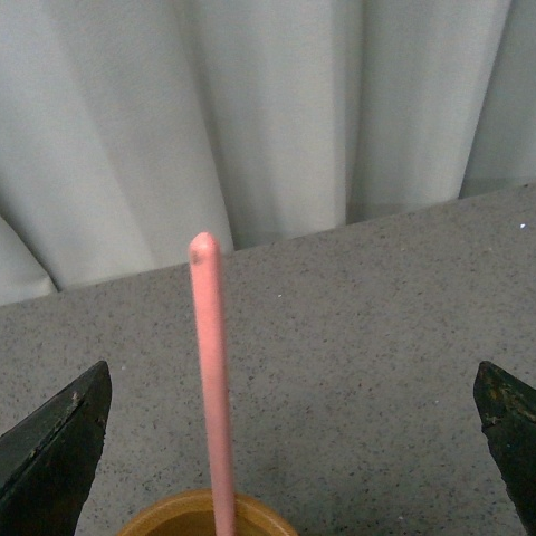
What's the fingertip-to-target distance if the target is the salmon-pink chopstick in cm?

3.4cm

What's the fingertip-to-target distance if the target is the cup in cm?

8.7cm

